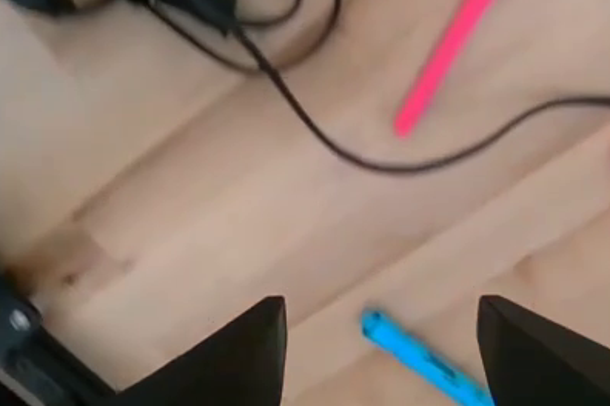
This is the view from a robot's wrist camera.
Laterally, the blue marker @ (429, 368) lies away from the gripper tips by 0.045 metres to the right.
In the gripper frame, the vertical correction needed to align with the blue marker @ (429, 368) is 0.135 metres down.
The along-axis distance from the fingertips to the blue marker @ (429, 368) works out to 0.177 metres.
